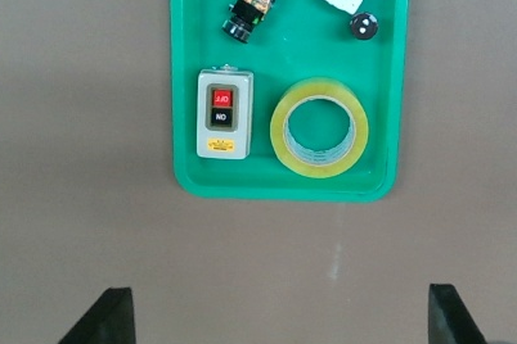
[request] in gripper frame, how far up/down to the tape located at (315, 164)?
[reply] down by 40mm
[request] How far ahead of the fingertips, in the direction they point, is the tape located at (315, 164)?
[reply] 406mm
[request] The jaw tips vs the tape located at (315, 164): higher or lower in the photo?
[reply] lower
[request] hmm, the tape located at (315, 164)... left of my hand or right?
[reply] right
